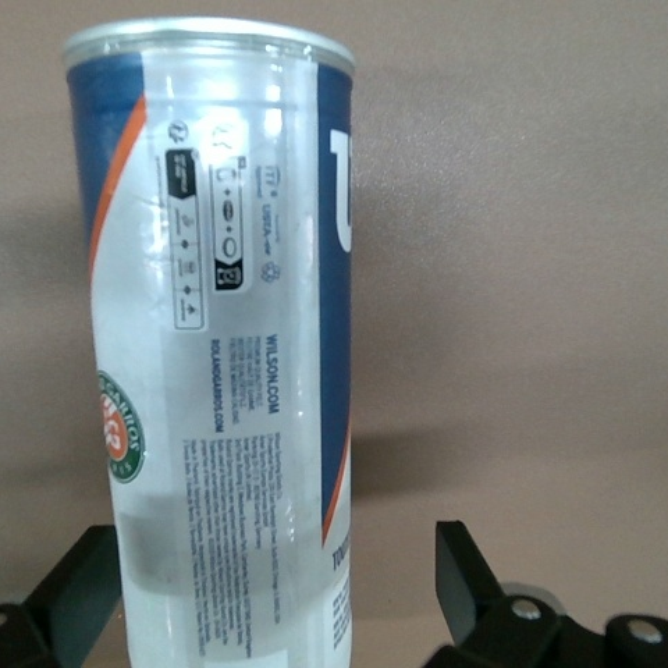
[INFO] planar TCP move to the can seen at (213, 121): left: 1.1 cm, up: 11.0 cm
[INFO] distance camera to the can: 11.4 cm
